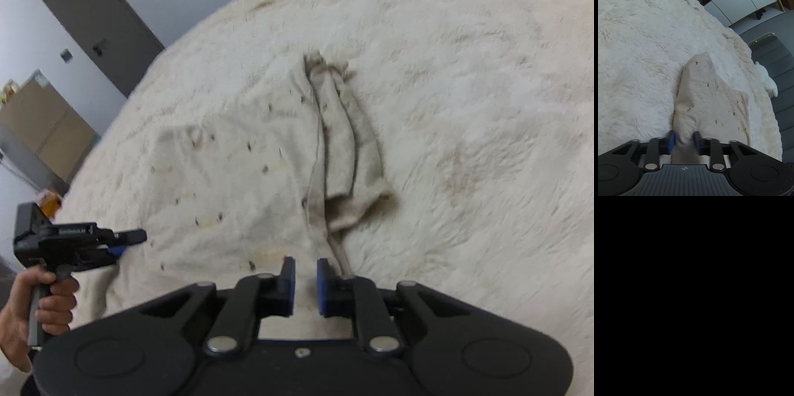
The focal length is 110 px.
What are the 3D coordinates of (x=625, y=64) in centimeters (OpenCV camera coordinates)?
(-9.4, -4.8, 13.1)

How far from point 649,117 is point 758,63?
1.375 m

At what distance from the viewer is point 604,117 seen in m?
0.090

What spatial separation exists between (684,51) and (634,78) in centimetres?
17.1

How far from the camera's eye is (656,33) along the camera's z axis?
0.214 metres

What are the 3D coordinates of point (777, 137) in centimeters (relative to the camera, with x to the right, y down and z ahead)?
(62.6, 27.7, 66.7)

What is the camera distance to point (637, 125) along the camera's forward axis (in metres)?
0.118

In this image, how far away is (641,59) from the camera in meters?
0.157

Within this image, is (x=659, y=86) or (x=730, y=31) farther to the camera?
(x=730, y=31)

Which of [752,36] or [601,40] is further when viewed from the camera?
[752,36]

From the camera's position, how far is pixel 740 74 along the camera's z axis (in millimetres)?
612

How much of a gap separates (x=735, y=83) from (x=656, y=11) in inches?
16.20

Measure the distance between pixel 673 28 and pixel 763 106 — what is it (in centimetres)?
76.5

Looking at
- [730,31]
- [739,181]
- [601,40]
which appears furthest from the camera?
[730,31]

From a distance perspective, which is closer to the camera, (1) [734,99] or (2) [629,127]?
(2) [629,127]

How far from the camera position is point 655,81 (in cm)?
16.4

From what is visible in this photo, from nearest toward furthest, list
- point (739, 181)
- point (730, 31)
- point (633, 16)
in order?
point (739, 181) < point (633, 16) < point (730, 31)

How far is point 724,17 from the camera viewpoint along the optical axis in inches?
62.70

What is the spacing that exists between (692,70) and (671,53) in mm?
73

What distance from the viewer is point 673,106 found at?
6.80 inches

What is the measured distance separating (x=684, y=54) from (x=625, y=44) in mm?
149

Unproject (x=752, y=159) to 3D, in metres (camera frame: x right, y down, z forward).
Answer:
(0.039, 0.040, 0.062)

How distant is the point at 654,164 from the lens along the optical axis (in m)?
0.058
